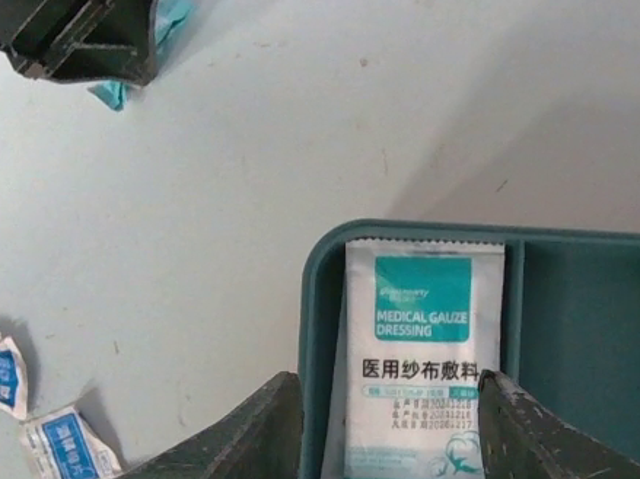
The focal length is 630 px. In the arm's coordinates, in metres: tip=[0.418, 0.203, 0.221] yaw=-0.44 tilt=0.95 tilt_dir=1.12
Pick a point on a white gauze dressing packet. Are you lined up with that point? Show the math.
White gauze dressing packet: at (419, 369)
Where the gripper would land if lowered vertically: (385, 371)
Error right in the image ≈ 0.013 m
Error up in the image ≈ 0.001 m
Image right, in the arm's axes = (cos(yaw), sin(yaw)) = (cos(-0.44), sin(-0.44)) = (0.905, -0.426)
Image up, in the arm's axes = (-sin(yaw), cos(yaw)) = (0.426, 0.905)
Move = error right · image right + error up · image up = 0.013 · (0.905, -0.426) + 0.001 · (0.426, 0.905) = (0.012, -0.005) m
New position = tip + move = (0.418, 0.203) + (0.012, -0.005) = (0.430, 0.198) m
Distance to move = √(0.012² + (-0.005)²) = 0.013 m
Lined up (within 0.02 m)? 0.013 < 0.02, so yes
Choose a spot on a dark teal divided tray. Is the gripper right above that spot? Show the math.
Dark teal divided tray: at (614, 310)
Where the gripper would land if lowered vertically: (385, 371)
Error right in the image ≈ 0.090 m
Error up in the image ≈ 0.023 m
Image right, in the arm's axes = (cos(yaw), sin(yaw)) = (cos(-0.44), sin(-0.44)) = (0.905, -0.426)
Image up, in the arm's axes = (-sin(yaw), cos(yaw)) = (0.426, 0.905)
Move = error right · image right + error up · image up = 0.090 · (0.905, -0.426) + 0.023 · (0.426, 0.905) = (0.091, -0.018) m
New position = tip + move = (0.418, 0.203) + (0.091, -0.018) = (0.509, 0.185) m
Distance to move = √(0.091² + (-0.018)²) = 0.093 m
Lined up (within 0.02 m)? 0.093 ≥ 0.02, so no
